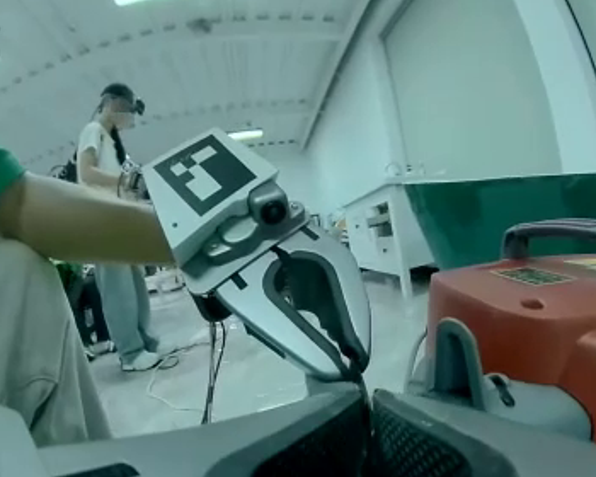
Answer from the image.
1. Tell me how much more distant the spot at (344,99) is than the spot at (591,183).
287.8 cm
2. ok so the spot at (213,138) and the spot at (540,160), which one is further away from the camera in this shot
the spot at (540,160)
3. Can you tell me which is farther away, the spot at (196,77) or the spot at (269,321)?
the spot at (196,77)
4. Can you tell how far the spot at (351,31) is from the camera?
237.9 cm
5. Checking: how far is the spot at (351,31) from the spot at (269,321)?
321.0 cm
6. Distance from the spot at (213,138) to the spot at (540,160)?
149.5 cm
